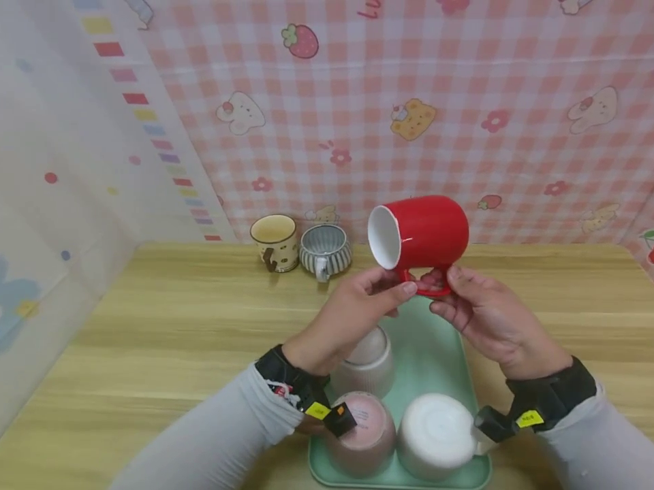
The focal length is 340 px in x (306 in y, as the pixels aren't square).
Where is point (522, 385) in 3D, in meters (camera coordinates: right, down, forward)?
(0.191, 0.152, 0.323)

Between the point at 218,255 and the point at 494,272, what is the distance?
553 millimetres

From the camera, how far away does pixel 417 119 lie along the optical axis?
19.64 inches

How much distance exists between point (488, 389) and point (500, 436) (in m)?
0.153

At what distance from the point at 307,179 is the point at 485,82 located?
310 millimetres

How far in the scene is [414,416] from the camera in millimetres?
360

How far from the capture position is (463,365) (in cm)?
49.1

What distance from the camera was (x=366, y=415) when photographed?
0.371m

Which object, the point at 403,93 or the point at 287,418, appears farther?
the point at 403,93

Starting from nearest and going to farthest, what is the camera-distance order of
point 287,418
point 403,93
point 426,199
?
point 287,418 < point 426,199 < point 403,93

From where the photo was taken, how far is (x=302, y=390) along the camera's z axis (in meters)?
0.325

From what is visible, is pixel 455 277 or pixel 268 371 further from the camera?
pixel 455 277

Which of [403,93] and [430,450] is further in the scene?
[403,93]

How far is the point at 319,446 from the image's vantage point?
0.431 metres

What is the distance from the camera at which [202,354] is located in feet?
1.787

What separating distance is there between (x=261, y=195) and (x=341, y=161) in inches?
6.94

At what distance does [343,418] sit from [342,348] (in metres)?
0.072

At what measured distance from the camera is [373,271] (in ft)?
1.279

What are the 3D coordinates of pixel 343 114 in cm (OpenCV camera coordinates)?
(2.4, -21.3, 49.6)

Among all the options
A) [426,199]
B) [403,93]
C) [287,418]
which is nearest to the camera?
[287,418]

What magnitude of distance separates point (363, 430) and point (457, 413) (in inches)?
4.00

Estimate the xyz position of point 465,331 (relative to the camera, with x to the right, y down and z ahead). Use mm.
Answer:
(158, 110, 381)

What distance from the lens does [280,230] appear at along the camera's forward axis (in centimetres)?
61.5
